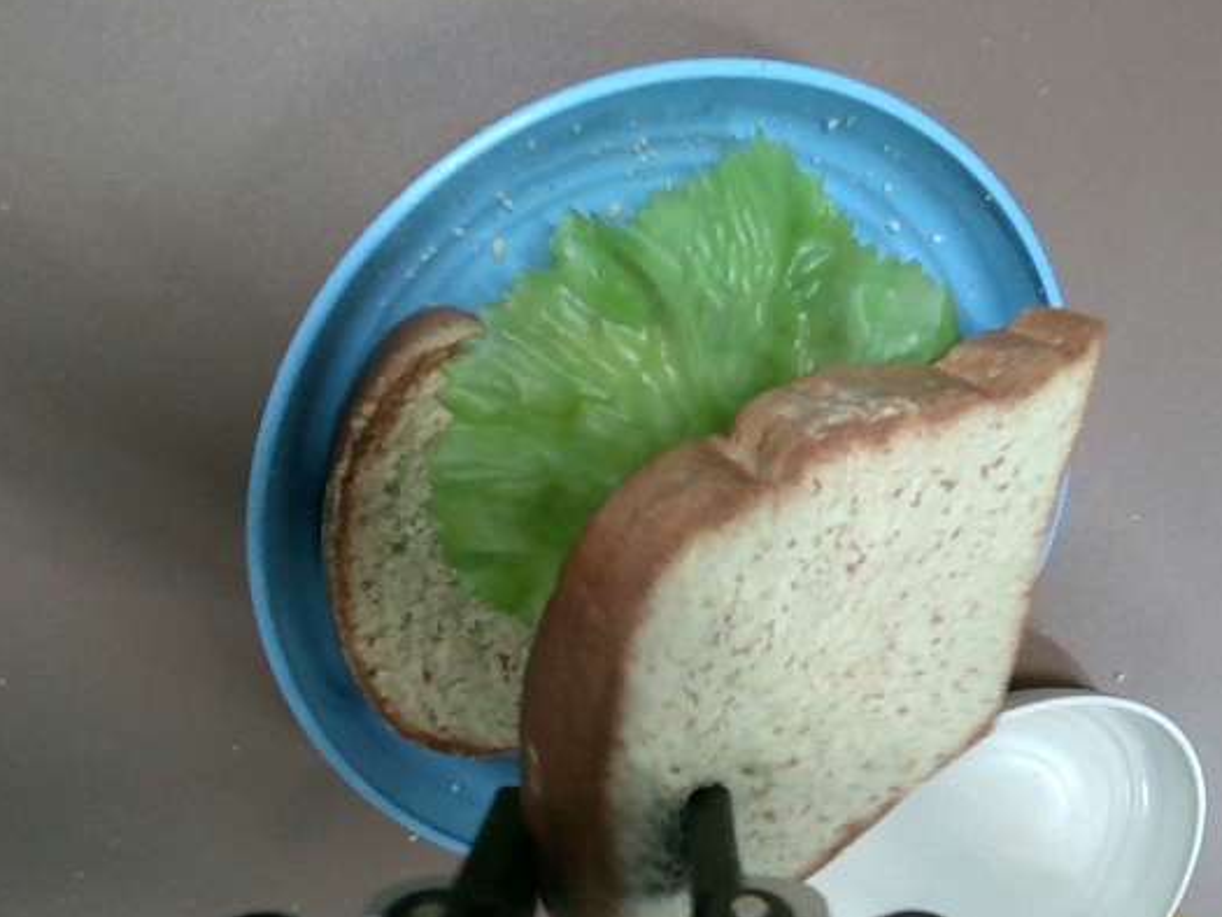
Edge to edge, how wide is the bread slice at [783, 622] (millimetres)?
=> It's about 126 mm across.
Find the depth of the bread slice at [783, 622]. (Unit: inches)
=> 5.6 in or so.
